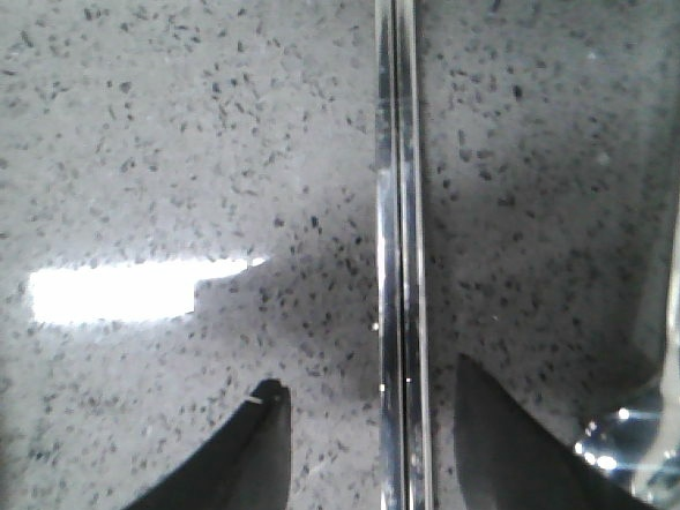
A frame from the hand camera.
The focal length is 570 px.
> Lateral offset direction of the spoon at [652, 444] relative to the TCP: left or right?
Right.
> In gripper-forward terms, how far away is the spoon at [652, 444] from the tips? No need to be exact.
Around 3 centimetres to go.
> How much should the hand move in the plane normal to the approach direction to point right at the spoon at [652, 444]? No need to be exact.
The gripper should go 7 centimetres right and 3 centimetres down.
